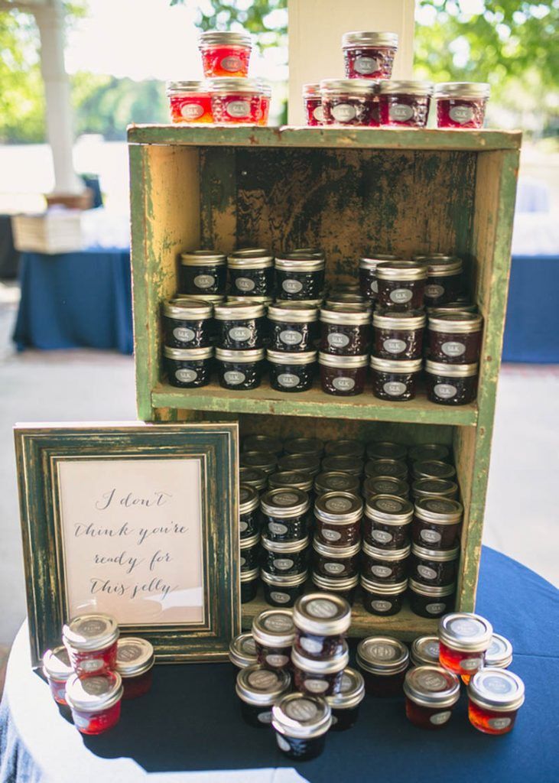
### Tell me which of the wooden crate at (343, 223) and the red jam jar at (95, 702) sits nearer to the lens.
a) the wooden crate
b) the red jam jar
b

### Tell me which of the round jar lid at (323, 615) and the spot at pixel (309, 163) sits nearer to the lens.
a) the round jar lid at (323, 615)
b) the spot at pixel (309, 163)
a

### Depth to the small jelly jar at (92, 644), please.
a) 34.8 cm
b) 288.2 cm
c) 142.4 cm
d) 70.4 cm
c

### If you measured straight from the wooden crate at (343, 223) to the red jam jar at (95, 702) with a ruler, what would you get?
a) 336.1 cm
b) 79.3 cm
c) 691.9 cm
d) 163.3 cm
b

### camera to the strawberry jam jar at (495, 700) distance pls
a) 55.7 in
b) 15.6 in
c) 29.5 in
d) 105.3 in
a

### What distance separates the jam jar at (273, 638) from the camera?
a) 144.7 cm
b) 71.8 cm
a

